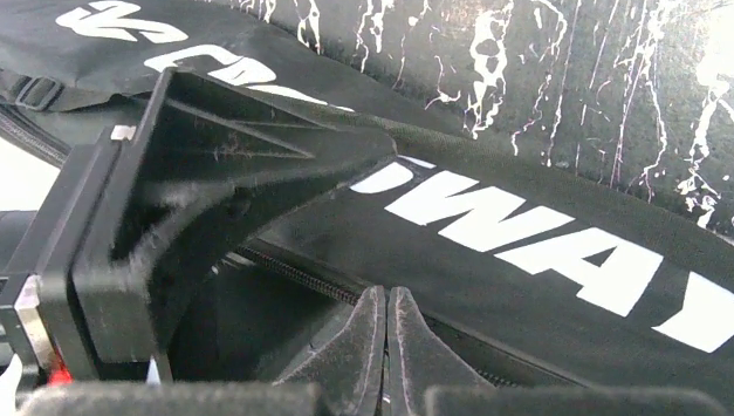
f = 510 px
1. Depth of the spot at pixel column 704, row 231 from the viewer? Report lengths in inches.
about 8.9 inches
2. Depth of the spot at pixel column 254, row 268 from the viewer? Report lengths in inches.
about 8.1 inches
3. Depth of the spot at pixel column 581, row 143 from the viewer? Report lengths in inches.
about 11.3 inches
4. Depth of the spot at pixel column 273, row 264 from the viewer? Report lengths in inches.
about 7.9 inches
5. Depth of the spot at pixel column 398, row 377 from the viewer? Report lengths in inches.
about 3.2 inches
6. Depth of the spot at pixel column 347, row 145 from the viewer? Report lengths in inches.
about 7.2 inches
